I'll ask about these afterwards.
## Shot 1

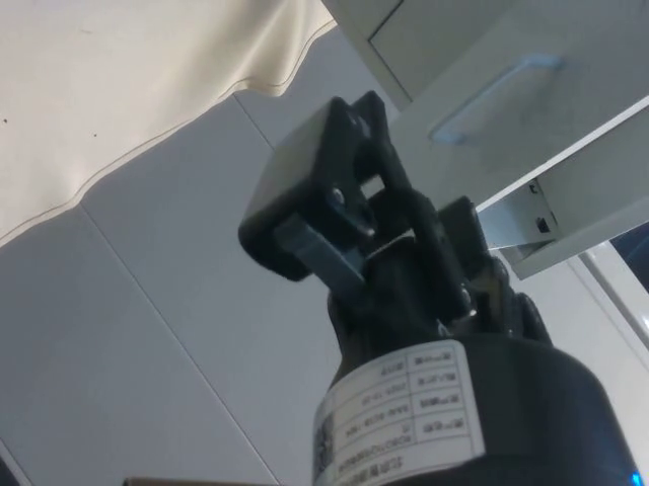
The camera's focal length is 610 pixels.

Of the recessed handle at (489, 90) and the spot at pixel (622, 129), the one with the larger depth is the spot at pixel (622, 129).
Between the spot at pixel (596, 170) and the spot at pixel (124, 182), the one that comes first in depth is the spot at pixel (596, 170).
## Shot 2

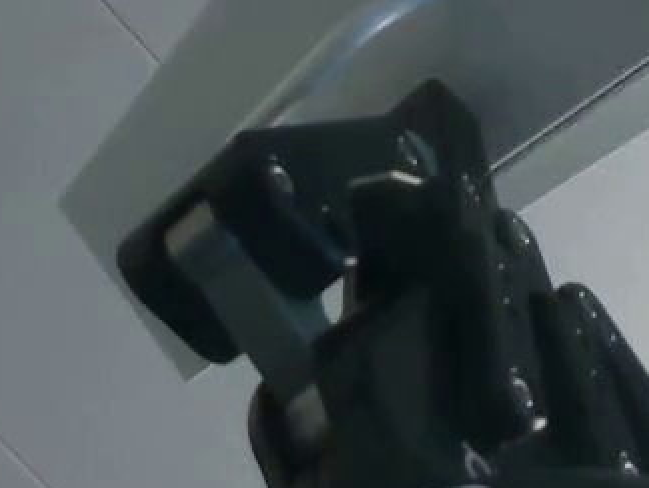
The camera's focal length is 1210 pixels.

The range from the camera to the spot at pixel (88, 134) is 129.2 cm.
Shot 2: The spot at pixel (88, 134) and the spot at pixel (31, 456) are 35.2 cm apart.
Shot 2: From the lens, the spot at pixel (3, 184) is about 128.6 cm away.
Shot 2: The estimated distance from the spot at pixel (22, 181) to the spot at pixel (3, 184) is 2.2 cm.
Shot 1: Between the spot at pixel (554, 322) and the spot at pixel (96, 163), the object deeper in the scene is the spot at pixel (554, 322).
